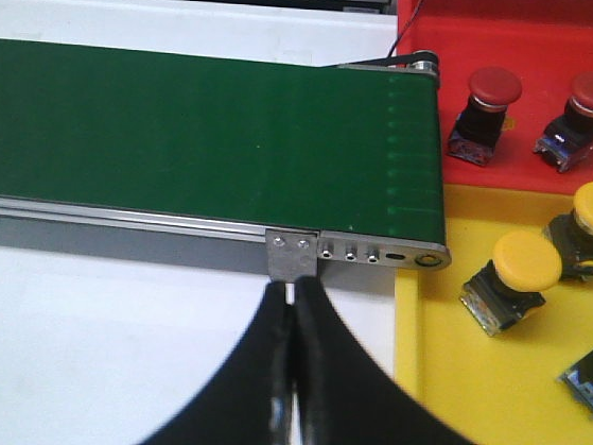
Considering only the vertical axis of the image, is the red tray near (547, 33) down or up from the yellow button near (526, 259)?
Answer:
Up
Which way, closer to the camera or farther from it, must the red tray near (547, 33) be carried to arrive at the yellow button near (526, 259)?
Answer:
Closer
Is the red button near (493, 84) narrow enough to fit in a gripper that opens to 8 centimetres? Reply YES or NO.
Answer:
YES
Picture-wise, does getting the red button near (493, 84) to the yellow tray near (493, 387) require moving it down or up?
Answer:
Down
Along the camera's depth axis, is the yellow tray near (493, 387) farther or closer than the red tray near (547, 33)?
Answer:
Closer
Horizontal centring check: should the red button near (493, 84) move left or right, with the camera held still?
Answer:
Left
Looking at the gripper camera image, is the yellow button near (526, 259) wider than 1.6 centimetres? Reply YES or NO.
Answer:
YES
